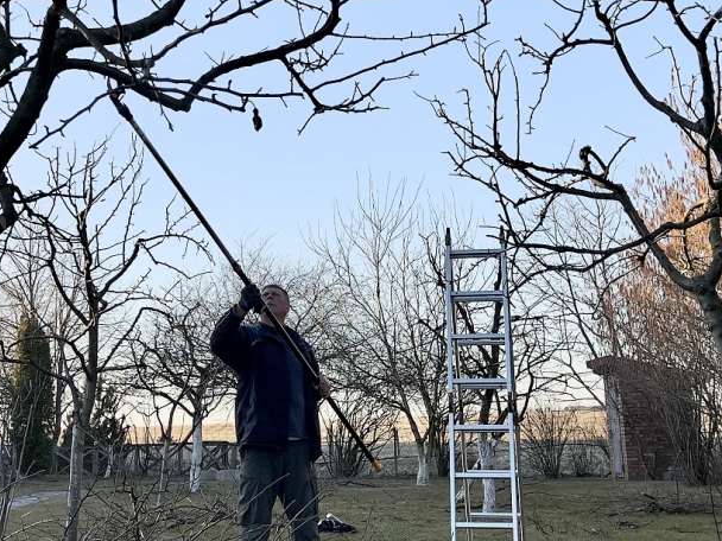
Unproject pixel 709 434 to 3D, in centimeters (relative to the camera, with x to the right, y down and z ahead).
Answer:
(551, 258, 2124)

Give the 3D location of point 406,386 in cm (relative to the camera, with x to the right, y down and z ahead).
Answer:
(98, 257, 2917)

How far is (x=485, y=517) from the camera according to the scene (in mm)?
10043

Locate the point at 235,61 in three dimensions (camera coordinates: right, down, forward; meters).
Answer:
(-0.58, -0.97, 5.82)

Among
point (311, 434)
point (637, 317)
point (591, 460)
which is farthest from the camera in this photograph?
point (591, 460)

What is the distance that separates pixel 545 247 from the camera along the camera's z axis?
812 centimetres

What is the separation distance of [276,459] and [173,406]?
257 cm

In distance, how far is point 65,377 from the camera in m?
7.41

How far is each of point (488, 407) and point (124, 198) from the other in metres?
8.14

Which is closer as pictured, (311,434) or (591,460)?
(311,434)

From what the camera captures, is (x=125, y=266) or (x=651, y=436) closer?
(x=125, y=266)

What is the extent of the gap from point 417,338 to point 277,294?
71.2 ft

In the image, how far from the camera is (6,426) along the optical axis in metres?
7.32

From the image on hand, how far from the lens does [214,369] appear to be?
23.2 m

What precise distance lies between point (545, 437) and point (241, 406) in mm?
24945

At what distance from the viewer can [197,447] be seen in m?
28.4

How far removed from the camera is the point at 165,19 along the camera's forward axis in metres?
5.66

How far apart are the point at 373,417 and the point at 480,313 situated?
9.13 meters

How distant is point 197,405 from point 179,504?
19801 millimetres

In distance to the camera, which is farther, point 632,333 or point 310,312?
point 310,312

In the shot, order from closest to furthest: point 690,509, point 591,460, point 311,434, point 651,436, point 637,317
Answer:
1. point 311,434
2. point 690,509
3. point 637,317
4. point 651,436
5. point 591,460

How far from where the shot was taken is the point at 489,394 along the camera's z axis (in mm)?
19216

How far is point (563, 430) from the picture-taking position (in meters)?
33.1
